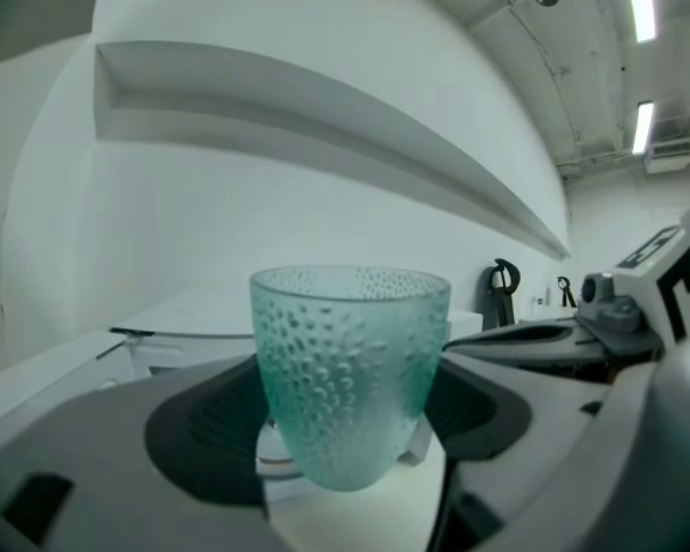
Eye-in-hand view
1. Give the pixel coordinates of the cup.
(346,368)
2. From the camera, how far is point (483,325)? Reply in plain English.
From the lens, point (483,325) is about 90.1 cm away.
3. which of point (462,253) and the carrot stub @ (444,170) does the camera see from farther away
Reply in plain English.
I don't see any carrot stub in this image.
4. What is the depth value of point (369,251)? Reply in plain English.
The distance between the lens and point (369,251) is 55.4 cm.
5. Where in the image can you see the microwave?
I can't spot any microwave.
